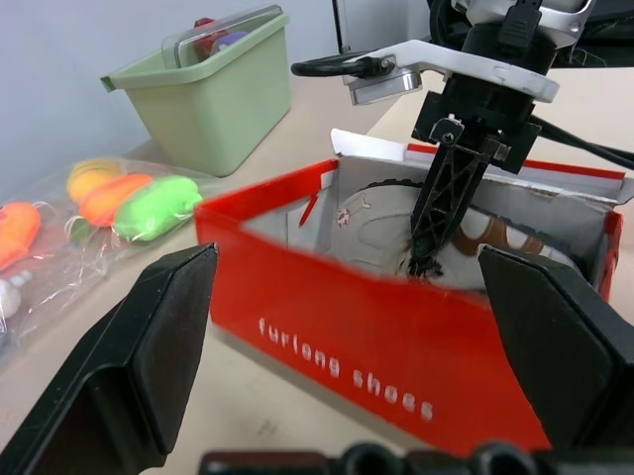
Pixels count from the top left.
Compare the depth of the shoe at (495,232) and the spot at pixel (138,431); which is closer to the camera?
spot at pixel (138,431)
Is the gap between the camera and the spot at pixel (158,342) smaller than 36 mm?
no
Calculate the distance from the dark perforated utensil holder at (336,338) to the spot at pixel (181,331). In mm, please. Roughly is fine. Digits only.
not in this picture
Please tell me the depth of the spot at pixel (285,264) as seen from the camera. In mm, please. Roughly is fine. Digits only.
177
